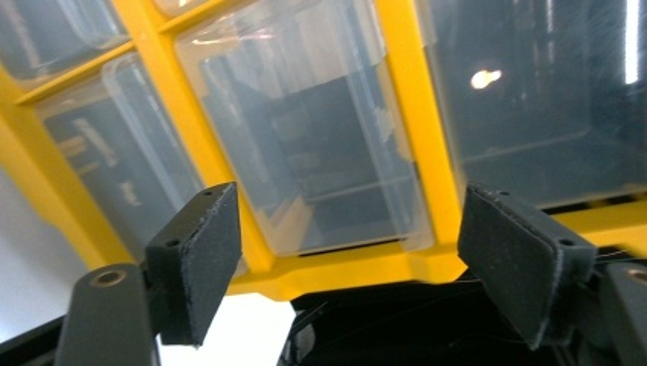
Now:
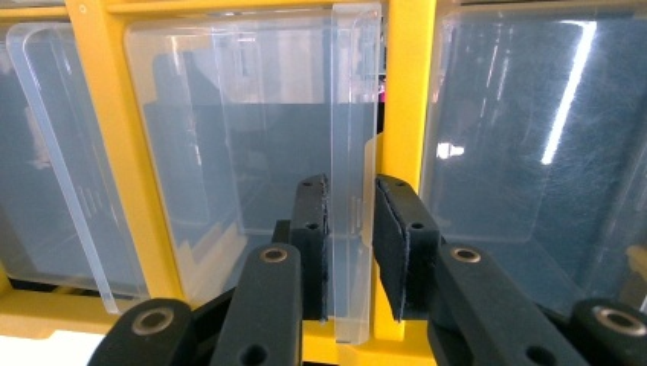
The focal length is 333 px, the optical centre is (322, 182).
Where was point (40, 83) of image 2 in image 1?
[129, 101]
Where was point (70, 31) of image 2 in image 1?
[138, 56]
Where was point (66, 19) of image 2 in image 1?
[132, 49]
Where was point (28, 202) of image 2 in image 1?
[141, 206]
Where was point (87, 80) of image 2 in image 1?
[157, 89]
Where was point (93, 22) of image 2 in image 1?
[151, 43]
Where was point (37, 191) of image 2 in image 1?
[145, 195]
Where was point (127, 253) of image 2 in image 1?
hidden
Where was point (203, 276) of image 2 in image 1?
[281, 230]
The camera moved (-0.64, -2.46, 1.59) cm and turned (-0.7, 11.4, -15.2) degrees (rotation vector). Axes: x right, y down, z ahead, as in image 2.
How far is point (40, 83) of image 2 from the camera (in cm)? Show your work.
In image 1: (129, 101)
Lens distortion: small
Corrected for the turn = (129, 101) rotated by (0.7, -11.4, 15.2) degrees = (62, 20)
Parallax in y = 20 − 83 = -63 px
Pixels from centre = 20 − 182 = -162 px
Depth = (focal length × move down − pixels from centre × move ahead) / parallax = (333 × (-2.46) − (-162) × 1.59) / (-63) = (-819.18 − (-257.58)) / (-63) = -561.6 / (-63) = 8.9 cm
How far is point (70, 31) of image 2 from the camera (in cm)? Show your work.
In image 1: (138, 56)
Lens distortion: small
Corrected for the turn = (138, 56) rotated by (0.7, -11.4, 15.2) degrees = (88, -26)
Parallax in y = -26 − 31 = -57 px
Pixels from centre = -26 − 182 = -208 px
Depth = (focal length × move down − pixels from centre × move ahead) / parallax = (333 × (-2.46) − (-208) × 1.59) / (-57) = (-819.18 − (-330.72)) / (-57) = -488.46 / (-57) = 8.6 cm
